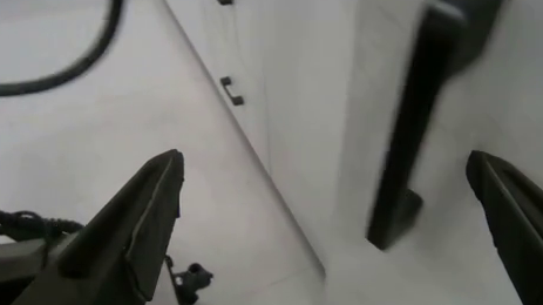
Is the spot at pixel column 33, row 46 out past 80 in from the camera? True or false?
False.
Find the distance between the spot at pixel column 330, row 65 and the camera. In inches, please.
~17.2 in.
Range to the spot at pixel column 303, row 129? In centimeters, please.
~57.1 cm.
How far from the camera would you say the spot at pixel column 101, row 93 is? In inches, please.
~51.3 in.
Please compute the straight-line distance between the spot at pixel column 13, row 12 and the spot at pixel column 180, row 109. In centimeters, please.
~106.4 cm.
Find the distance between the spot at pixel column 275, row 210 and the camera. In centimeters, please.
~91.3 cm.
